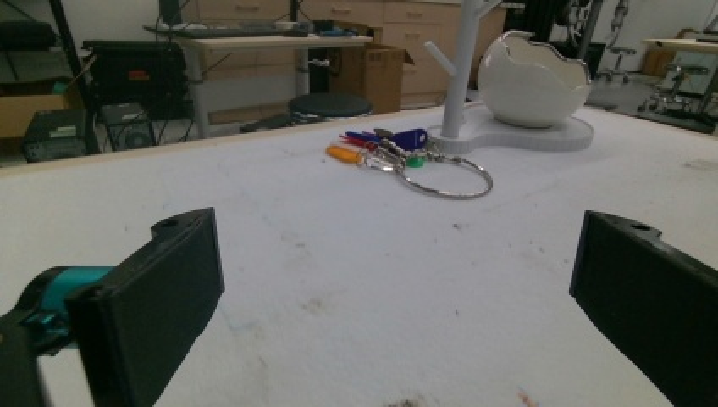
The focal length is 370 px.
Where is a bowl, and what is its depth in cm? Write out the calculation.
Location: (534, 82)
Edges: (482, 59), (574, 110)
Apparent size = √((574 − 482)² + (110 − 59)²) = 105 px
Physical size ≈ 12.4 cm
Distance from the camera = focal length × physical size / apparent size = 370 × 12.4 / 105 = 43.7 cm
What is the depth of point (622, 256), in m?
0.076
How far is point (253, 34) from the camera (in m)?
1.395
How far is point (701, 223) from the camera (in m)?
0.290
